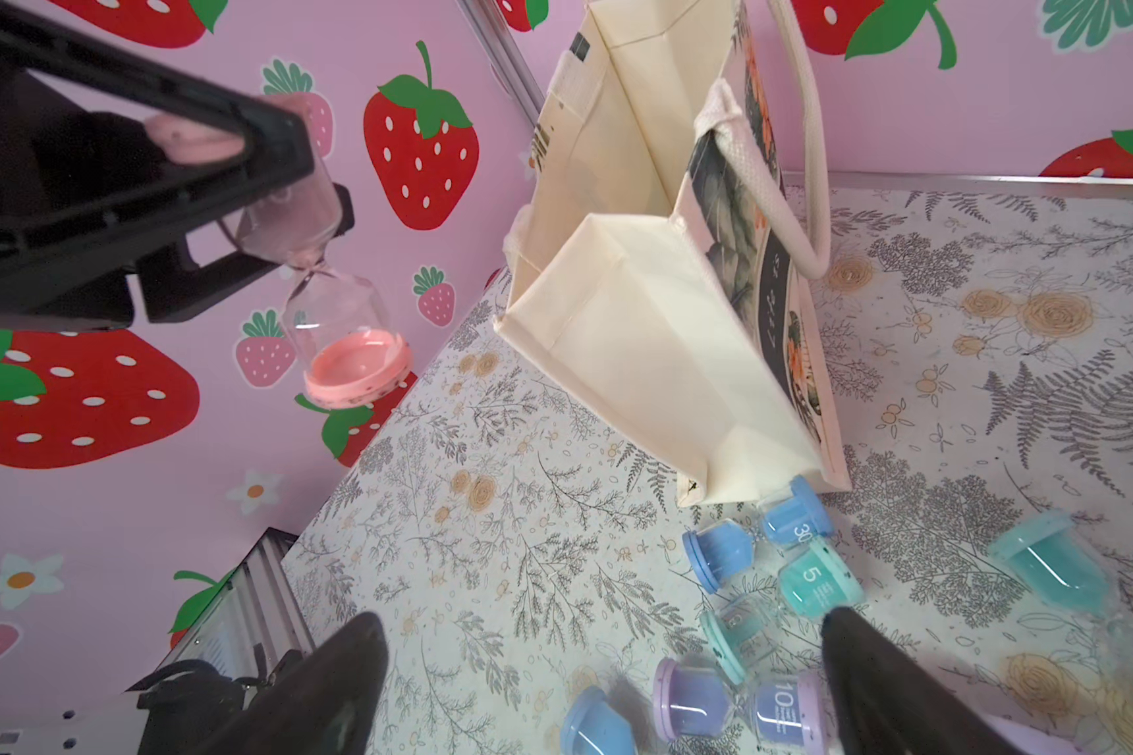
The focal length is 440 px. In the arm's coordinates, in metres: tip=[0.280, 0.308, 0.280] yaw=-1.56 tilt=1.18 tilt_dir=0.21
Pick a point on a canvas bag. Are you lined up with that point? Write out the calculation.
Canvas bag: at (659, 248)
Where the gripper would land if lowered straight down: (772, 719)
Gap right in the image ≈ 0.018 m, ignoring height (the point only appears left of the landing spot because of the viewpoint)
Gap up in the image ≈ 0.143 m
Image right, in the arm's axes = (cos(yaw), sin(yaw)) = (cos(-1.56), sin(-1.56)) = (0.011, -1.000)
Image up, in the arm's axes = (-sin(yaw), cos(yaw)) = (1.000, 0.011)
Move = gap right · image right + gap up · image up = 0.018 · (0.011, -1.000) + 0.143 · (1.000, 0.011) = (0.143, -0.016) m
Goal = tip + move = (0.280, 0.308) + (0.143, -0.016) = (0.423, 0.292) m
Length of the move = √(0.143² + (-0.016)²) = 0.144 m
Lined up (within 0.02 m)? 0.144 ≥ 0.02, so no
